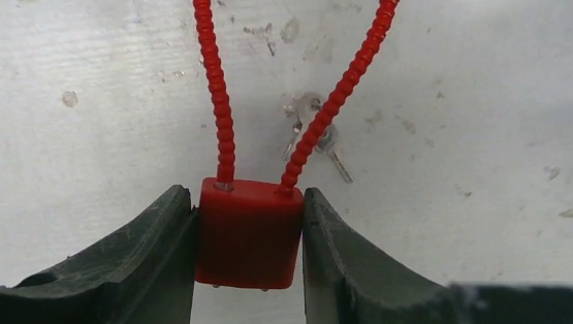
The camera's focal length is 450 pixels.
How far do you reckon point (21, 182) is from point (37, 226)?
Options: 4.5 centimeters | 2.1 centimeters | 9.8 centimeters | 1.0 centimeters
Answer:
2.1 centimeters
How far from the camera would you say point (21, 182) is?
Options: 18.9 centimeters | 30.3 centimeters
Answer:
18.9 centimeters
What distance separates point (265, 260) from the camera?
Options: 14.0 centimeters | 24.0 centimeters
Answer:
14.0 centimeters
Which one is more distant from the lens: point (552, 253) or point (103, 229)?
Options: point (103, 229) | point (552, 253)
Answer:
point (552, 253)
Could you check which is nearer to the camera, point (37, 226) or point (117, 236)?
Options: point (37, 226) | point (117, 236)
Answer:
point (117, 236)
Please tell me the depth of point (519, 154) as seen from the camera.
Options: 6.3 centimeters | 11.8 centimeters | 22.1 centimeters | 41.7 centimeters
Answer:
22.1 centimeters
